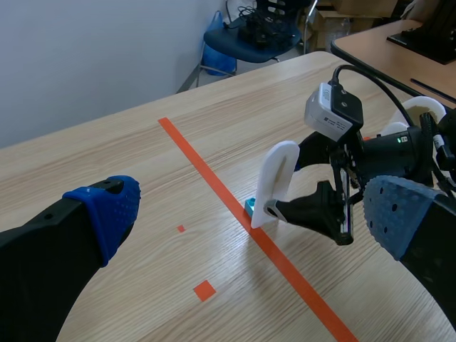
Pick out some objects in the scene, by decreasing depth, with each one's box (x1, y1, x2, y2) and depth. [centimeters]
blue plastic bag: [202, 11, 236, 76], 198.4 cm
blue chair: [197, 0, 311, 87], 155.0 cm
black monitor stand: [388, 0, 456, 65], 82.6 cm
teal plastic block: [244, 197, 255, 217], 40.0 cm

